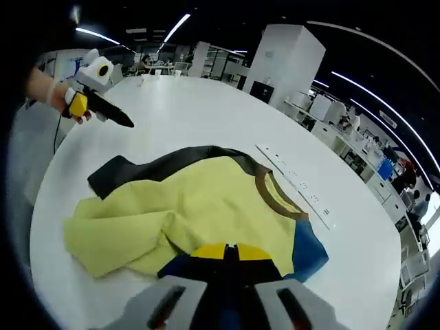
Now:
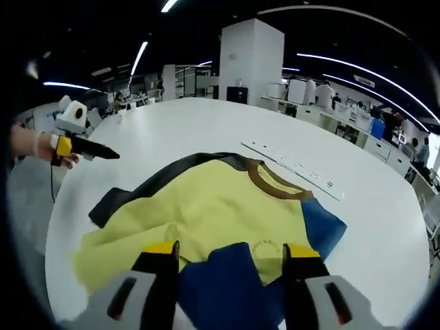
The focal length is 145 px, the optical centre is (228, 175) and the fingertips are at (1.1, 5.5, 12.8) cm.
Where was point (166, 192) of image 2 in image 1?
[173, 180]
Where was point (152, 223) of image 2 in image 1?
[152, 208]
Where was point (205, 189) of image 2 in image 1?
[212, 185]
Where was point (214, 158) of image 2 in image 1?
[226, 154]
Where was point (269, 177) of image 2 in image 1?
[273, 188]
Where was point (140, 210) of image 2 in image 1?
[144, 191]
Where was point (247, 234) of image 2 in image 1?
[240, 240]
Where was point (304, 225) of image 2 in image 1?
[293, 246]
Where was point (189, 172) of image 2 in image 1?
[200, 163]
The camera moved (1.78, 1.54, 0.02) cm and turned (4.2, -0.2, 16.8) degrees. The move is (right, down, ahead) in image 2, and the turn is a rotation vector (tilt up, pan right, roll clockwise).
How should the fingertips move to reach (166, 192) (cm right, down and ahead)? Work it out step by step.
Match in image 1: (173, 180)
Lens distortion: small
Without the rotation = (173, 180) rotated by (-4.2, 0.2, -16.8) degrees = (178, 206)
Shift in y = 206 − 192 = 14 px
Pixels from centre = 206 − 175 = 31 px
Depth = (focal length × move down − pixels from centre × move ahead) / shift = (145 × 1.54 − 31 × 0.02) / 14 = (223.3 − 0.62) / 14 = 222.68 / 14 = 15.9 cm
Right of the camera ≈ -7.3 cm
Down from the camera ≈ 2.1 cm
From the fingertips = (right, down, depth) − fingertips = (-7.3, 2.1, 15.9) − (1.1, 5.5, 12.8) = (-8.4, -3.4, 3.1) cm
Would the fingertips close on that exact spot? no
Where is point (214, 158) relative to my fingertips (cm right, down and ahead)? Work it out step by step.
Match in image 1: (226, 154)
Lens distortion: small
Without the rotation = (226, 154) rotated by (-4.2, 0.2, -16.8) degrees = (222, 166)
Shift in x = 222 − 214 = 8 px, too small to triangulate
Estimated depth ≈ 27.6 cm
Right of the camera = (x − centre x) × depth / focal length = (214 − 228) × 27.6 / 145 = -2.7 cm
Down from the camera = (y − centre y) × depth / focal length = (158 − 175) × 27.6 / 145 = -3.2 cm
From the fingertips = (right, down, depth) − fingertips = (-2.7, -3.2, 27.6) − (1.1, 5.5, 12.8) = (-3.8, -8.7, 14.8) cm
Would the fingertips close on that exact spot? no
